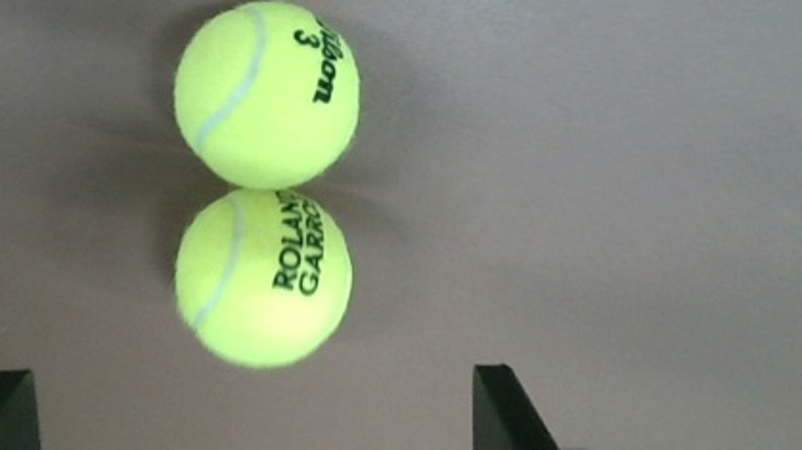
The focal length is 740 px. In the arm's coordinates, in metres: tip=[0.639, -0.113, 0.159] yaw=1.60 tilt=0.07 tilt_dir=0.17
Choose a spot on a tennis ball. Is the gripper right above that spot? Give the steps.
Tennis ball: at (268, 79)
Spot straight below the gripper: (269, 233)
Error right in the image: about 0.001 m
Error up in the image: about 0.056 m
Image right, in the arm's axes = (cos(yaw), sin(yaw)) = (cos(1.60), sin(1.60)) = (-0.029, 1.000)
Image up, in the arm's axes = (-sin(yaw), cos(yaw)) = (-1.000, -0.029)
Move = error right * image right + error up * image up = 0.001 * (-0.029, 1.000) + 0.056 * (-1.000, -0.029) = (-0.056, -0.001) m
Goal = tip + move = (0.639, -0.113) + (-0.056, -0.001) = (0.583, -0.114) m
Length of the move = sqrt((-0.056)^2 + (-0.001)^2) = 0.056 m
Lined up (within 0.02 m)? 0.056 >= 0.02, so no
